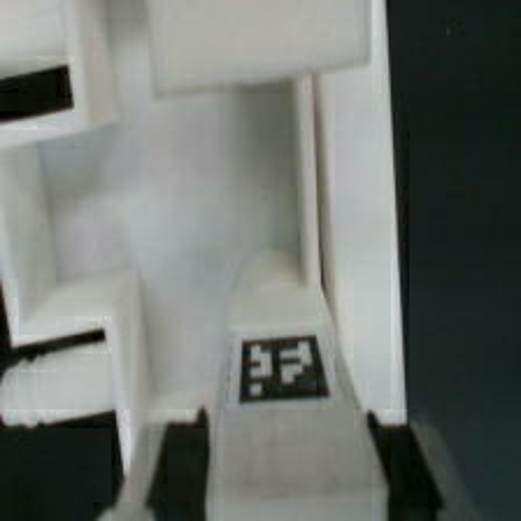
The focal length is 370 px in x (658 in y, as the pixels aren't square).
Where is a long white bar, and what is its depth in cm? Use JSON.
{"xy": [350, 233], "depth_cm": 11.6}
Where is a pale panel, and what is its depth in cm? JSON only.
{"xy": [233, 187], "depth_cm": 13.9}
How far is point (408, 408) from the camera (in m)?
0.16
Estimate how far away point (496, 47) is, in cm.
13.5
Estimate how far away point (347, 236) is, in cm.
11.6
